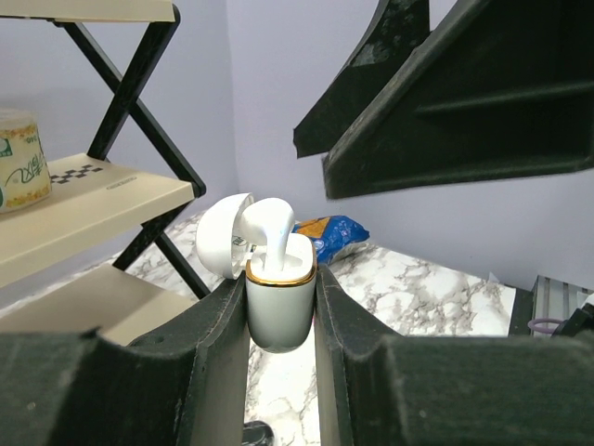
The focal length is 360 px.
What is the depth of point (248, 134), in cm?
93.2
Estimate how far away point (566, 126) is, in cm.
10.7
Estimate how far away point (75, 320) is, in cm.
53.2
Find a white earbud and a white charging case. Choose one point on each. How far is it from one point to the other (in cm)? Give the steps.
White earbud: at (266, 222), depth: about 11.1 cm
White charging case: at (279, 295), depth: about 10.6 cm
Gap in the image plane: about 2.2 cm
Depth gap = 11.1 - 10.6 = 0.5 cm
Total distance = sqrt(gap in the image plane^2 + depth gap^2) = sqrt(2.2^2 + 0.5^2) = 2.3 cm
